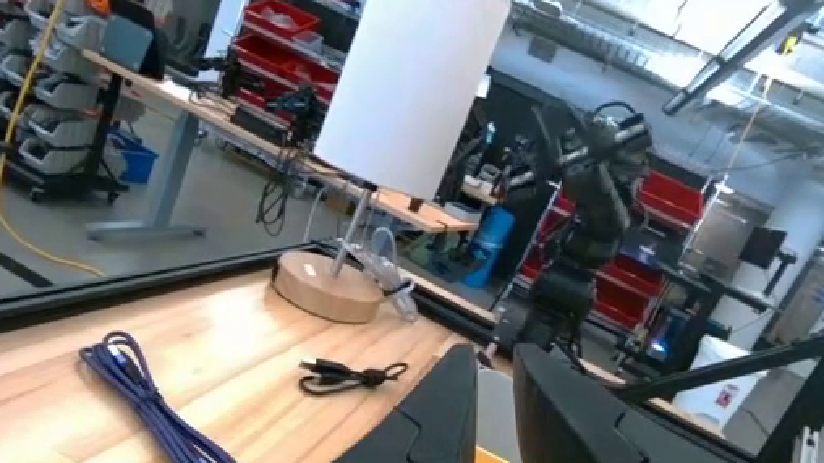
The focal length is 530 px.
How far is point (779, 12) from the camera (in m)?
2.833
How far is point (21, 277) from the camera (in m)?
1.905
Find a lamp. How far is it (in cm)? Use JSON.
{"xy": [429, 33], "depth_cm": 54.6}
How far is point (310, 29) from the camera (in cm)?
473.9
